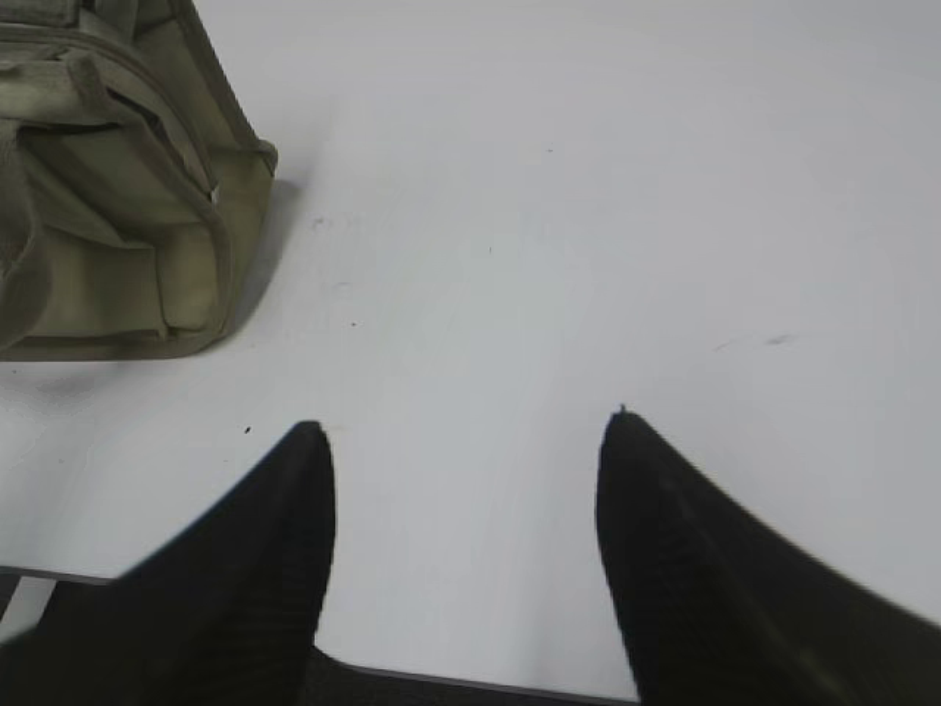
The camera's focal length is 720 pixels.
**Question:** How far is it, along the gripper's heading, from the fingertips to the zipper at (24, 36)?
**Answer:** about 0.263 m

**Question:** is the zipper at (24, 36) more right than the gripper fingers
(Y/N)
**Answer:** N

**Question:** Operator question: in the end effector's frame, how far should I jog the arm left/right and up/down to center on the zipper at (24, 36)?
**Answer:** 0.197 m left, 0.057 m up

